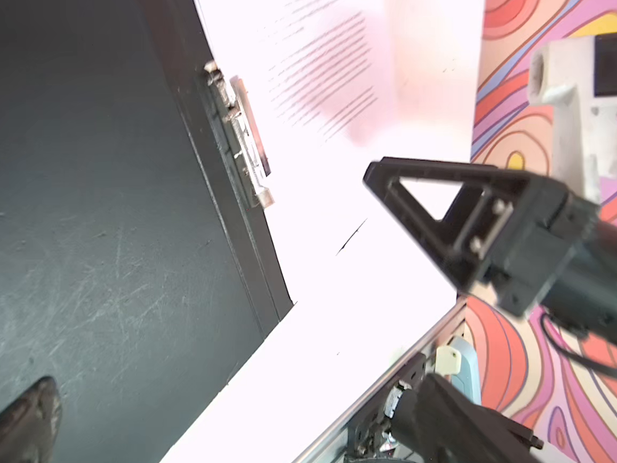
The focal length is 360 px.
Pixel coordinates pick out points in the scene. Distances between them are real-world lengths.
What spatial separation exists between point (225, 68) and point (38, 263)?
0.154 metres

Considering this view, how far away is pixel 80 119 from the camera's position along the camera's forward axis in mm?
155

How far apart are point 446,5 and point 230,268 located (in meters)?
0.435

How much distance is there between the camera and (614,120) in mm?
228

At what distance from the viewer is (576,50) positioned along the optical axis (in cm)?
22.6

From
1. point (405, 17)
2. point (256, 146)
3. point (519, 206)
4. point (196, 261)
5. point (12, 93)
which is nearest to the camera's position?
point (12, 93)

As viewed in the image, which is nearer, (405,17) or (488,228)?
(488,228)

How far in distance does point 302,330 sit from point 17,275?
24.5cm

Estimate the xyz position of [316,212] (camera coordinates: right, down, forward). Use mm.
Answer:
(4, -17, 331)

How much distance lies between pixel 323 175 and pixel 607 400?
24.13 inches

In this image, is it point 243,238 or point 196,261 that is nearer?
point 196,261

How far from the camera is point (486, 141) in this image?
68.6cm

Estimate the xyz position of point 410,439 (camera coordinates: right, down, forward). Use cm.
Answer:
(11.6, 23.5, 50.0)

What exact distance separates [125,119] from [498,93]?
65.5cm

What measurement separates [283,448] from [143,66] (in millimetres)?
330

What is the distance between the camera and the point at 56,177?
0.495ft

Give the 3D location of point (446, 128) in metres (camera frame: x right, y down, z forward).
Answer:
(0.186, -0.138, 0.545)

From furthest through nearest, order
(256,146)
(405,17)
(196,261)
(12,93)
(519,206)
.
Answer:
(405,17) > (256,146) > (196,261) > (519,206) > (12,93)

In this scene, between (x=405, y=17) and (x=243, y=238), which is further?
(x=405, y=17)

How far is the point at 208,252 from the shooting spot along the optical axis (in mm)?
238

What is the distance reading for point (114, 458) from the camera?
208 mm

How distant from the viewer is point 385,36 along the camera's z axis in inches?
14.80

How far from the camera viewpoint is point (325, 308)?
37.2cm
